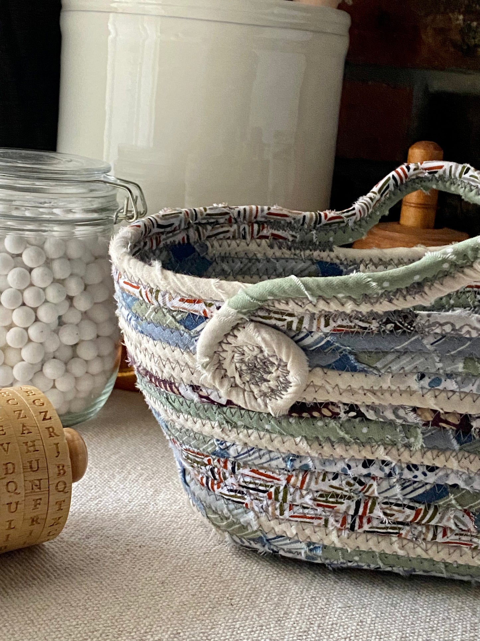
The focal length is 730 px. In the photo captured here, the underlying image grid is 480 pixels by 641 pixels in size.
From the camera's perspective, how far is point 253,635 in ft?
1.11

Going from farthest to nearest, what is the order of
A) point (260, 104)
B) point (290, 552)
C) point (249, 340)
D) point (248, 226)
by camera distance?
point (260, 104) → point (248, 226) → point (290, 552) → point (249, 340)

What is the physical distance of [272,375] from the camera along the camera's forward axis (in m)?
0.33

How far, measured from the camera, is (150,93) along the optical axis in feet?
1.88

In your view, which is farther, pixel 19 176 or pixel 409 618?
pixel 19 176

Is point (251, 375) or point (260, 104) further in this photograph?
point (260, 104)

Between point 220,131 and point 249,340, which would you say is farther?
point 220,131

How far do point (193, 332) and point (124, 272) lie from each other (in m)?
0.05

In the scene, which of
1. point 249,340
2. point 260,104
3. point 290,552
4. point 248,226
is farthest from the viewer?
point 260,104

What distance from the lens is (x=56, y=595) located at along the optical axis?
1.17 feet

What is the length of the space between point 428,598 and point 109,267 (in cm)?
31

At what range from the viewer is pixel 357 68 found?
76cm

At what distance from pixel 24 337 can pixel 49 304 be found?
0.03 meters

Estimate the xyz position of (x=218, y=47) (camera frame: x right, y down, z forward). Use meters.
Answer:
(-0.02, -0.21, 0.55)

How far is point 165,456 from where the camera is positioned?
0.52 meters

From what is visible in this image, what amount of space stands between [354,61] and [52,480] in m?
0.57

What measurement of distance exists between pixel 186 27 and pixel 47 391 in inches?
11.4

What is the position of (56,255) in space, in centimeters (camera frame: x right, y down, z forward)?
(-13, -4, 50)

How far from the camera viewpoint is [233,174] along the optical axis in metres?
0.58

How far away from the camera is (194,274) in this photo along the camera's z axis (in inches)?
17.8

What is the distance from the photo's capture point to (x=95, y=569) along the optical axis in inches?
15.0

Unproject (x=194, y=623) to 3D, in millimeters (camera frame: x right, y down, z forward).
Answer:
(-21, 143, 344)

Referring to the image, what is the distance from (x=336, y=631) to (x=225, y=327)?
6.2 inches
